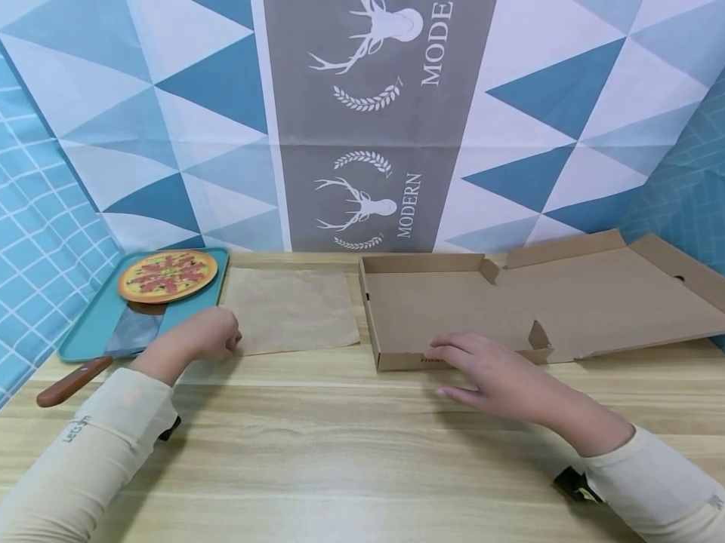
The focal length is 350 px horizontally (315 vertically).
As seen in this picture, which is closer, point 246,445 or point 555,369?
point 246,445

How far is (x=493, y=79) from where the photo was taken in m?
0.521

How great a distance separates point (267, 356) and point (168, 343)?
16.3 cm

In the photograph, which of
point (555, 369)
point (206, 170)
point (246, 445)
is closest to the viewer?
point (246, 445)

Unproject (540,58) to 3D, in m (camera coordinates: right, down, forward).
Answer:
(0.248, -0.331, 0.508)

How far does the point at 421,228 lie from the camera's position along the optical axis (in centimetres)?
70.7

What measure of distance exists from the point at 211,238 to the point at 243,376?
368 millimetres

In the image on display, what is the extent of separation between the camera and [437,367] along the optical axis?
0.505 m

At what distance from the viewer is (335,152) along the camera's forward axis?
0.593 meters

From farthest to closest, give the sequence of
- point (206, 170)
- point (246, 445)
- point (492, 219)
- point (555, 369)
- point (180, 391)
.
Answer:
point (492, 219) → point (206, 170) → point (555, 369) → point (180, 391) → point (246, 445)

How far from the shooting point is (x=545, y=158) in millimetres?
609

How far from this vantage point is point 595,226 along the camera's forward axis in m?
0.712

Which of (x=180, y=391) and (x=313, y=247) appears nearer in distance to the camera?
(x=180, y=391)

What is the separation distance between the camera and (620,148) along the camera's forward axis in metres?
0.597

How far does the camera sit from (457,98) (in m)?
0.535

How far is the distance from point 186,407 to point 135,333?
0.450 m

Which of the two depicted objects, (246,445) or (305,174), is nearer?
(246,445)

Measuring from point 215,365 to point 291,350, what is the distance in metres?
0.110

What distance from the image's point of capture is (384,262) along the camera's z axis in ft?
2.143

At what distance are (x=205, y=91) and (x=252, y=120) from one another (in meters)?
0.080

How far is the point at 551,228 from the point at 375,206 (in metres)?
0.349

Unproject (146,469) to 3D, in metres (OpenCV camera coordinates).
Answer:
(-0.240, 0.246, 0.375)

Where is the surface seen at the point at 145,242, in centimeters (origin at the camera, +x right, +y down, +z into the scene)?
(-46.1, -6.8, 71.5)
